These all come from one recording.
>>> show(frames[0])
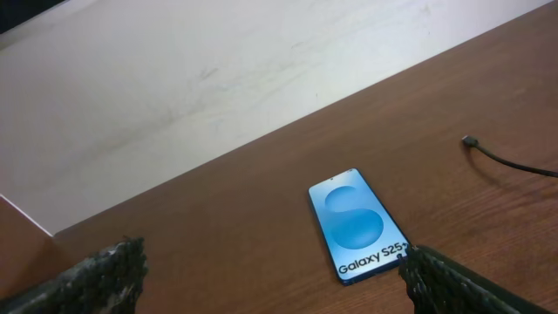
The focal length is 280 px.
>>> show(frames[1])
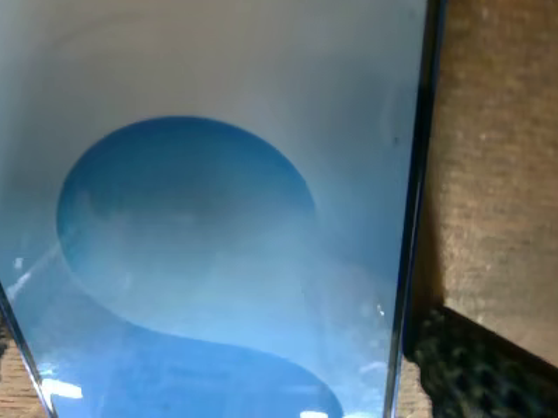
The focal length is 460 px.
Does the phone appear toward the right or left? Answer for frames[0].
Right.
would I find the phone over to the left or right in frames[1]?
Left.
